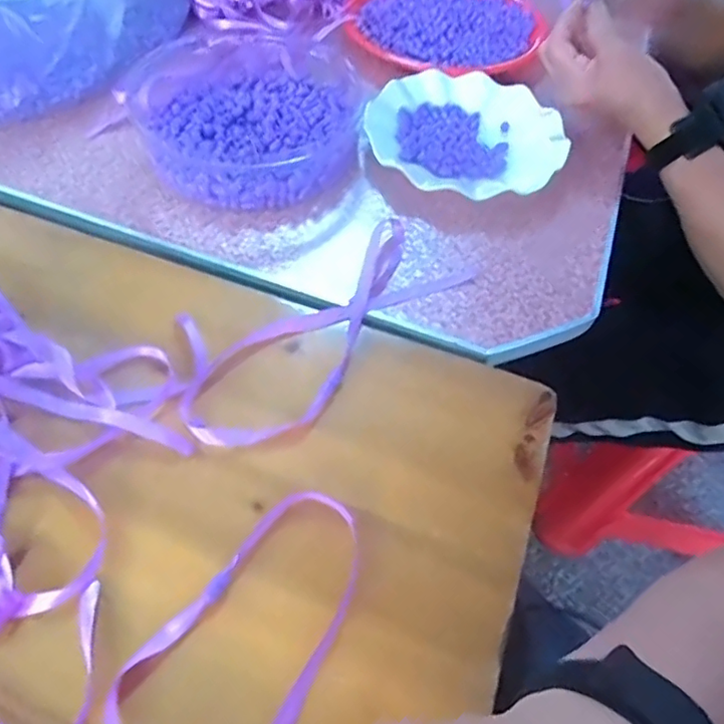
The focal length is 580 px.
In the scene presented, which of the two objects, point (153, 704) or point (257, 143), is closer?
point (153, 704)

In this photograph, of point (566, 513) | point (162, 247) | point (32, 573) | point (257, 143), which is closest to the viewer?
point (32, 573)

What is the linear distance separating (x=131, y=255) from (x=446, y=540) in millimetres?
313

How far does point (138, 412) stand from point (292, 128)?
0.973ft

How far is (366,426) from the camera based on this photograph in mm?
367

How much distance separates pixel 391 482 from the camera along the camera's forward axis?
1.126 ft

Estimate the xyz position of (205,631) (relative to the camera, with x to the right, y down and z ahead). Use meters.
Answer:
(-0.080, 0.137, 0.298)

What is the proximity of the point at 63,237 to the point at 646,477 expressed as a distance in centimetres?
95.8

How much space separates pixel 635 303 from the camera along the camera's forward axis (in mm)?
671

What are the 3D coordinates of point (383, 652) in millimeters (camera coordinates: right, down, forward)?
(11, 147, 296)

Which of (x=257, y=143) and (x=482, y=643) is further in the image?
(x=257, y=143)

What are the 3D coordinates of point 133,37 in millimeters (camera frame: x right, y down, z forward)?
(-240, -341, 602)

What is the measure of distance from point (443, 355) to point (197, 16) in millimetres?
534

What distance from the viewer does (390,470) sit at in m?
0.348

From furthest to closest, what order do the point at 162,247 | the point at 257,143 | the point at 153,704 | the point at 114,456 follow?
the point at 257,143
the point at 162,247
the point at 114,456
the point at 153,704

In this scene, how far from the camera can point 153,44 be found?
2.018ft

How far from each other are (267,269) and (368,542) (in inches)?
8.88

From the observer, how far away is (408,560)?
32.1cm

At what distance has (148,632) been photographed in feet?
0.986

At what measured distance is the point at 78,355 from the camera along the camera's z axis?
1.278 ft

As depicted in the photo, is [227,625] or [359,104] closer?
[227,625]

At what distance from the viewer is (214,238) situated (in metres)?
0.465

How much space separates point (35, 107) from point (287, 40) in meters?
0.271
